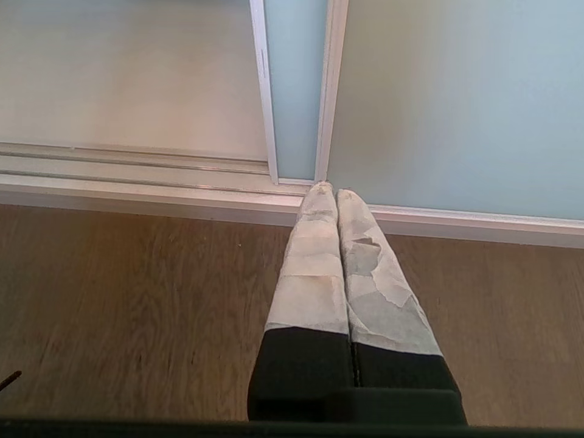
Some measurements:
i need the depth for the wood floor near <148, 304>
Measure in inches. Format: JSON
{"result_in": 28.6}

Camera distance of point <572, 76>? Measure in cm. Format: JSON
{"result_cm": 41.9}

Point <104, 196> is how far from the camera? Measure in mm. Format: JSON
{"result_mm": 758}

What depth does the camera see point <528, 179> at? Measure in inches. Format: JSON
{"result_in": 23.7}

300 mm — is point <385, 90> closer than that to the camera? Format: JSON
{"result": false}

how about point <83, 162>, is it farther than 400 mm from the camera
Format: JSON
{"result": true}

